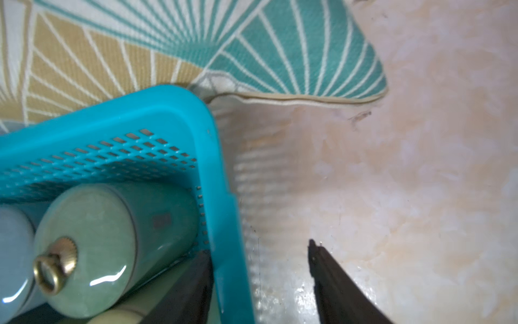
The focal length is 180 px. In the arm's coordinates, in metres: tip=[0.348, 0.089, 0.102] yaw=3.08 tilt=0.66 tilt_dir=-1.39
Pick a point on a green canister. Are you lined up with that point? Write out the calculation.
Green canister: pixel (92, 252)
Where the gripper would land if lowered vertically: (260, 263)
Gap right in the picture: about -0.106 m
Gap up in the picture: about -0.002 m
Picture right, in the arm's axes = (cos(yaw), sin(yaw)) = (cos(3.08), sin(3.08)) = (-0.998, 0.062)
Picture up, in the arm's axes = (-sin(yaw), cos(yaw)) = (-0.062, -0.998)
Move = gap right * picture right + gap up * picture up = -0.106 * (-0.998, 0.062) + (-0.002) * (-0.062, -0.998) = (0.106, -0.005) m
New position = tip + move = (0.348, 0.089) + (0.106, -0.005) = (0.454, 0.084) m
Length of the move = sqrt(0.106^2 + (-0.005)^2) = 0.106 m
Lined up (within 0.02 m)? 0.106 >= 0.02, so no
